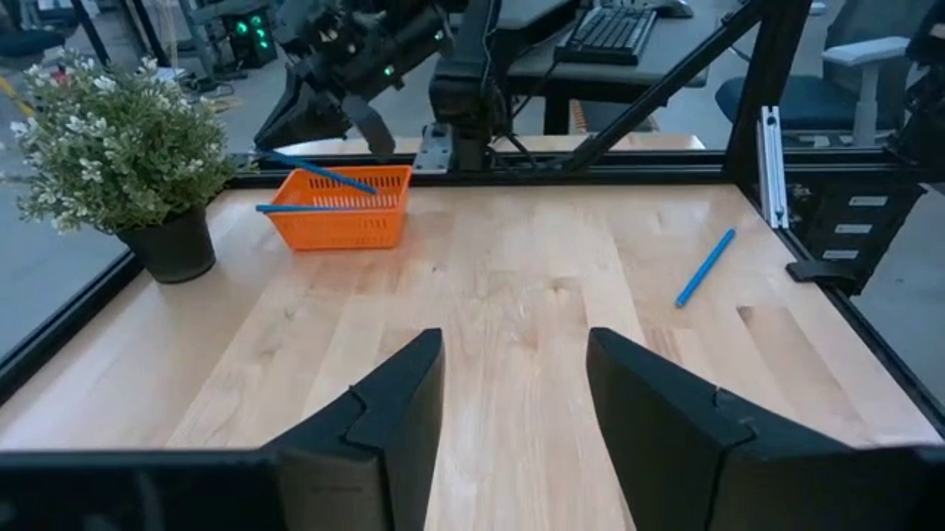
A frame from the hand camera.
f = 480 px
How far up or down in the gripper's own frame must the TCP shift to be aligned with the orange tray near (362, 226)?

Down: 0.079m

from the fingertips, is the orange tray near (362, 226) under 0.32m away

No

